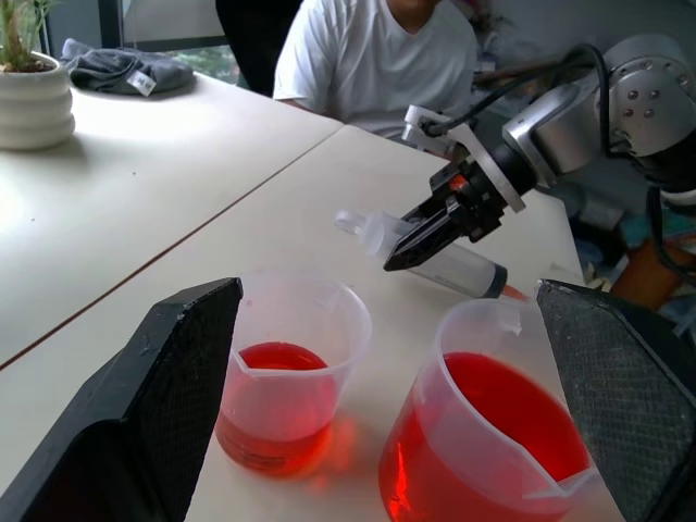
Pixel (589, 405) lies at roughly 80mm from the camera.
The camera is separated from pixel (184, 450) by 70mm.
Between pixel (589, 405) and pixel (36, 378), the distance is 273mm.
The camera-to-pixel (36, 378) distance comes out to 238mm.
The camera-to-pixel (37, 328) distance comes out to 265mm.
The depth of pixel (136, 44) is 1019mm.
